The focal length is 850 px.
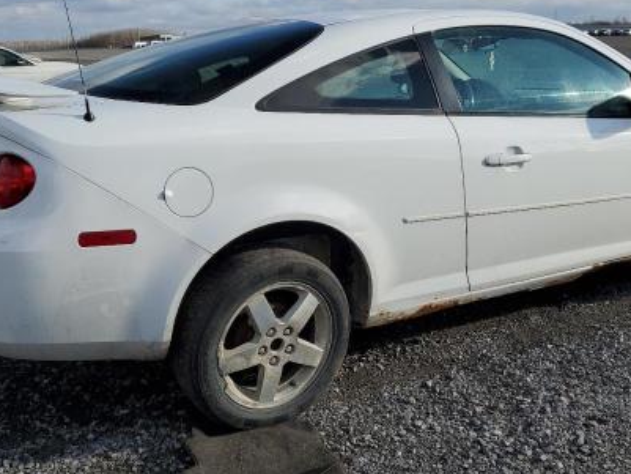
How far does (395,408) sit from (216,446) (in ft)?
2.58

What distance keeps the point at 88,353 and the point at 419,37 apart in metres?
1.91

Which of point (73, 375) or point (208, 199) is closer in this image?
point (208, 199)

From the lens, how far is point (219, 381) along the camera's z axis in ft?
10.4

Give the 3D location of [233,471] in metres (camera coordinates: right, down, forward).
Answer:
(-0.28, 0.81, 3.01)

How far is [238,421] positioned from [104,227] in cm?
91

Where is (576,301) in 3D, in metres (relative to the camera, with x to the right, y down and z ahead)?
(1.46, 0.36, 4.74)

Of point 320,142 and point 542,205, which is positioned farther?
point 542,205

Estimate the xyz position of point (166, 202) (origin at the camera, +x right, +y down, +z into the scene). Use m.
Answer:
(-0.52, -0.12, 2.99)

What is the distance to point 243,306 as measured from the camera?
315 cm

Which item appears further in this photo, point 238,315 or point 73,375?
point 73,375

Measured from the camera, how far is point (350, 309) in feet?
11.7

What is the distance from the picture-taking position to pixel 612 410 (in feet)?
11.4

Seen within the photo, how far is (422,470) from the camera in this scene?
3071 mm

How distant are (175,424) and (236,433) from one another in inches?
11.4

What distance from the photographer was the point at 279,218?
316 centimetres

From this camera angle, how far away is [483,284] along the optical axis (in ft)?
12.6

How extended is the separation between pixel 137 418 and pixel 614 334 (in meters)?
2.37

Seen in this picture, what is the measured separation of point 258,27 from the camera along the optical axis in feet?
13.0

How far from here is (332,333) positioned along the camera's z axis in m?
3.40

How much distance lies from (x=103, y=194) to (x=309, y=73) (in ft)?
3.25
